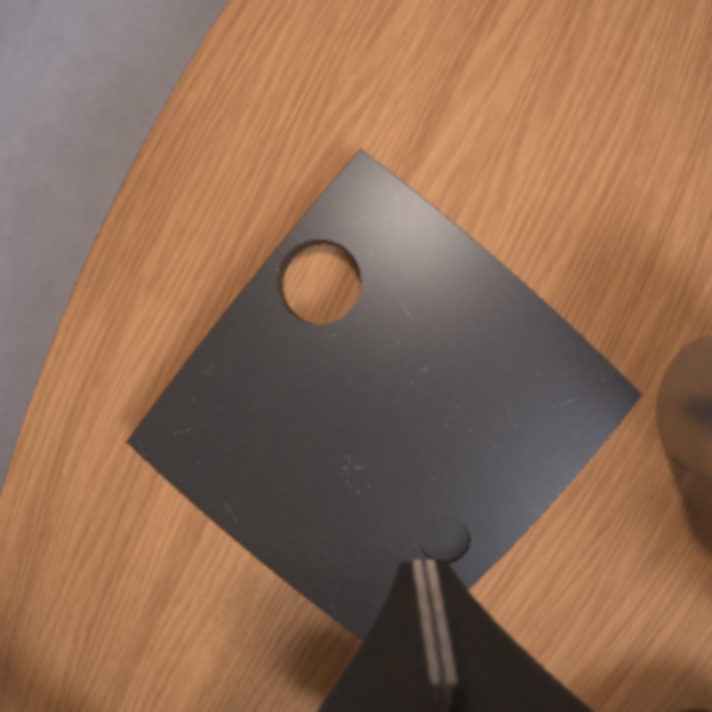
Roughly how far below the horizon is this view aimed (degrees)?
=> 85
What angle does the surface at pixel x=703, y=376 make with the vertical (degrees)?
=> 0
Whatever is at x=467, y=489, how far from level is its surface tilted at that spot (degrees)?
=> 0
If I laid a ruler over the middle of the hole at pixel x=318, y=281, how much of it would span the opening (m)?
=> 0.040
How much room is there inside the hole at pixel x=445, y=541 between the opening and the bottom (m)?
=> 0.004
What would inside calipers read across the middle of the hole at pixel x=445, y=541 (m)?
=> 0.025
